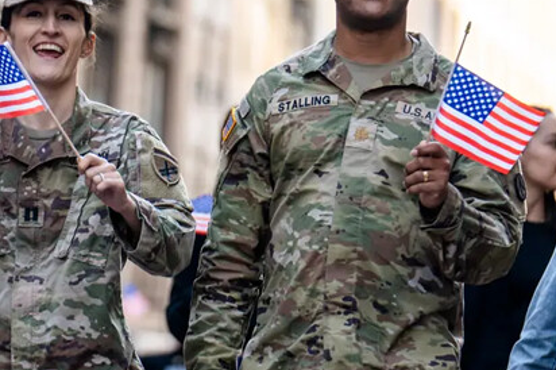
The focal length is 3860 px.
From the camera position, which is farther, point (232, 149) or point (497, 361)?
point (497, 361)

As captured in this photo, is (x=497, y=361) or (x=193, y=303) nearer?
(x=193, y=303)

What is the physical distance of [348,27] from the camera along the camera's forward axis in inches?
488

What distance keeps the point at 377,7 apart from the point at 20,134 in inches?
53.7

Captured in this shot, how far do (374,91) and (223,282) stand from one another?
775 mm

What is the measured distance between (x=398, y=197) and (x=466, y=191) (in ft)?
1.33

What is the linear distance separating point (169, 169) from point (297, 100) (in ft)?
2.41

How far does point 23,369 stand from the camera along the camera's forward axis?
40.1 ft

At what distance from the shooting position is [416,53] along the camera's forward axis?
12.5 metres

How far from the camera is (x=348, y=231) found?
471 inches

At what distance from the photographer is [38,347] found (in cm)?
1228

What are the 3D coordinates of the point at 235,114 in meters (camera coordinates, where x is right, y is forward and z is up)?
(-0.14, 12.61, 0.23)

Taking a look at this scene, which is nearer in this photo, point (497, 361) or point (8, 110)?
point (8, 110)

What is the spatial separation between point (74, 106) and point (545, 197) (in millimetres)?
4511

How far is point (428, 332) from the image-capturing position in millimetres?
11970

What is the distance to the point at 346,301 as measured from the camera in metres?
11.9

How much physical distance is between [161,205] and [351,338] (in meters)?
1.12

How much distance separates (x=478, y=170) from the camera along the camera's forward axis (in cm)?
1234

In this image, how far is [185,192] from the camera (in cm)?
1308

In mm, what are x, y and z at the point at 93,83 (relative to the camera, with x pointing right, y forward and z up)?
(-3809, 79741, 2107)

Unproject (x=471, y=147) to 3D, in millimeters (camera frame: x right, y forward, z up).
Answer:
(596, 11873, 114)
